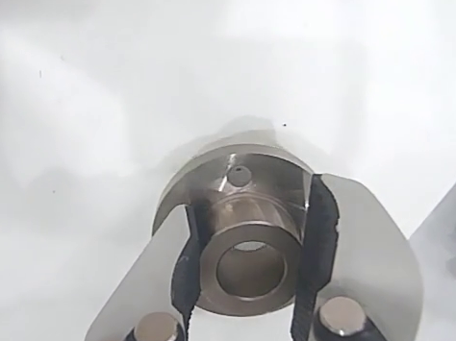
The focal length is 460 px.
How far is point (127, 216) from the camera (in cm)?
14.7
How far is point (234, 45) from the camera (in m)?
0.126
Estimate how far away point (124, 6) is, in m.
0.121
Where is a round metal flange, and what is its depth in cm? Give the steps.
Position in the image: (247, 193)
Edges: (217, 312), (239, 144)
Apparent size = sqrt((239 - 217)**2 + (312 - 144)**2) = 169 px
Physical size ~ 4.7 cm
Depth = focal length * physical size / apparent size = 460 * 4.7 / 169 = 12.8 cm
